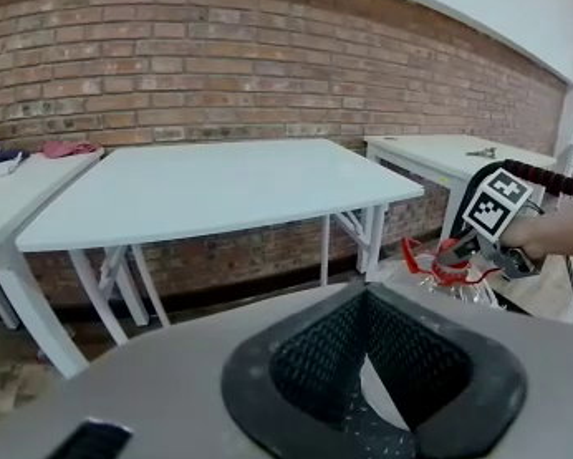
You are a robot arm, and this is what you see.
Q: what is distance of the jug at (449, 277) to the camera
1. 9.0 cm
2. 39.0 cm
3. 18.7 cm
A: 2
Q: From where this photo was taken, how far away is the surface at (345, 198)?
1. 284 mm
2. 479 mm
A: 2
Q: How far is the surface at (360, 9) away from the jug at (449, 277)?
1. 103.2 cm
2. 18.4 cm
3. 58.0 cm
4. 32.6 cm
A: 1
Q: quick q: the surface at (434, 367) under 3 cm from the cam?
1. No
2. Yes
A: 1
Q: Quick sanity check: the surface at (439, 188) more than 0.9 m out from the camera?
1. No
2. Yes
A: 2
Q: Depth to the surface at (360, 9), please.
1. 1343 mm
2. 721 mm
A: 2
